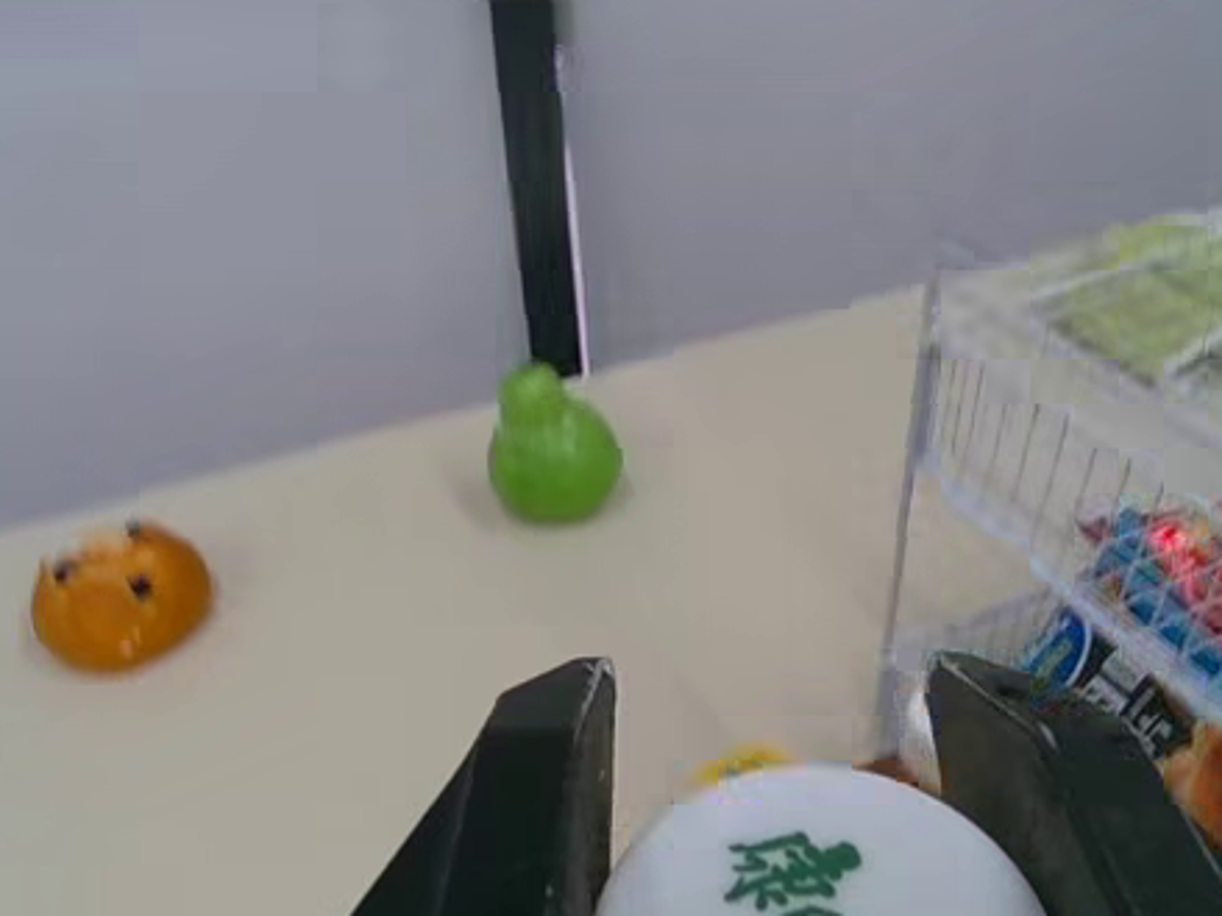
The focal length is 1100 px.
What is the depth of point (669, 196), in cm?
91.2
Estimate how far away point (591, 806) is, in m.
0.080
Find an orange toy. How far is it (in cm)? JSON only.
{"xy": [126, 597], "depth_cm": 52.5}
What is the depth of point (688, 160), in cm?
90.3
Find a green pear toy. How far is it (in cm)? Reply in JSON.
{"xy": [552, 449], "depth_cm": 59.1}
